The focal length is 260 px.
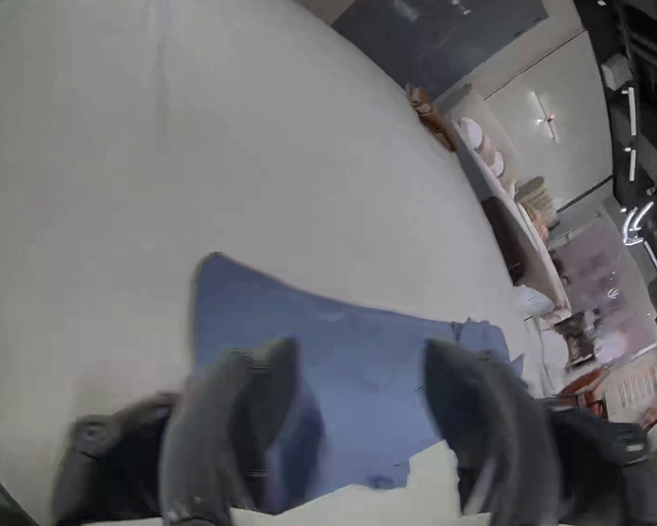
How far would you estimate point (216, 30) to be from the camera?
29.4cm

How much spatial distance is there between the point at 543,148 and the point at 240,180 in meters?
4.494

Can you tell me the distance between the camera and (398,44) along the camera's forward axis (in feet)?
6.452

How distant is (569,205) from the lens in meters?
3.926

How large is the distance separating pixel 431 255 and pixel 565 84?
3.894 metres

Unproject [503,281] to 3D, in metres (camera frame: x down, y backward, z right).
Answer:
(0.071, -0.681, 0.520)

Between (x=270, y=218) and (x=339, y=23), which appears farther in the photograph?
(x=339, y=23)

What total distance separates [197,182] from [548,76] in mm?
3882

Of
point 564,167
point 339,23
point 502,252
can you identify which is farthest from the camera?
point 564,167

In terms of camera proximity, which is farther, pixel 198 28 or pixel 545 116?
pixel 545 116

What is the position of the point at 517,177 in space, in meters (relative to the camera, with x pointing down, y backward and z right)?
(-1.207, -3.077, 2.769)

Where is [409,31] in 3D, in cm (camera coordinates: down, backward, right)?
(-224.6, -182.3, 73.0)

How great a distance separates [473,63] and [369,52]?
1.176 m

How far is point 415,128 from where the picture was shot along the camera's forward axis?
773mm

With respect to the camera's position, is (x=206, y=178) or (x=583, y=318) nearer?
(x=206, y=178)

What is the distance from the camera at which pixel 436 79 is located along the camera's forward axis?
225.7cm

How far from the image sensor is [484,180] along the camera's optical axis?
186.6 cm

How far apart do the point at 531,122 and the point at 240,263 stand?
13.344 ft

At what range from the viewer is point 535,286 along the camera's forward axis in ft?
5.352

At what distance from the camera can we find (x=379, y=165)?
17.09 inches

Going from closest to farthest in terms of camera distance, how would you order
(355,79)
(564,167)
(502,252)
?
(355,79), (502,252), (564,167)

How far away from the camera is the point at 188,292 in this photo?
162 mm

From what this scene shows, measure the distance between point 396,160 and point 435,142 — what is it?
0.541 m
